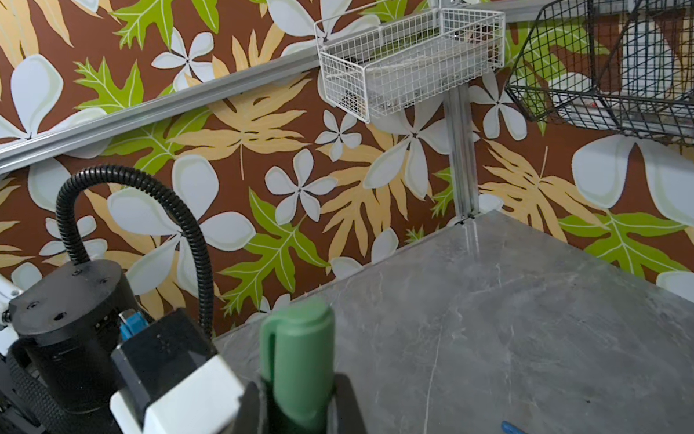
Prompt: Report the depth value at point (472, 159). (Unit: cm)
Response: Depth: 89.2 centimeters.

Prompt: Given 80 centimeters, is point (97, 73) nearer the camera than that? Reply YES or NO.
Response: YES

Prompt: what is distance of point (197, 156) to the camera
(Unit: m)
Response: Maybe 0.638 meters.

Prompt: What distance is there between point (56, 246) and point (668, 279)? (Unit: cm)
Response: Somewhere around 92.4 centimeters.

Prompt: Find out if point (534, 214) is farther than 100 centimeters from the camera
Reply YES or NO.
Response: NO

